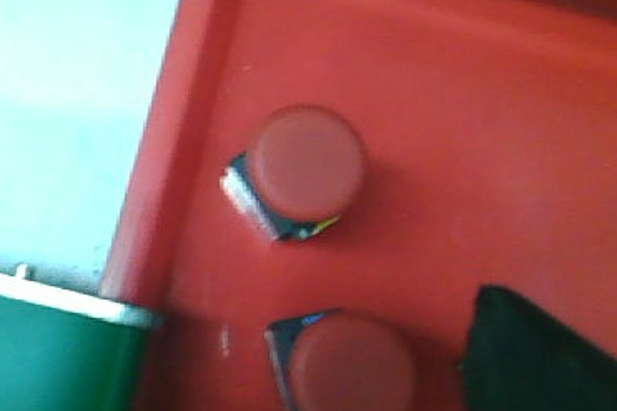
width across the red button at (305, 153):
0.035 m
the red button at (305, 153) observed depth:
0.252 m
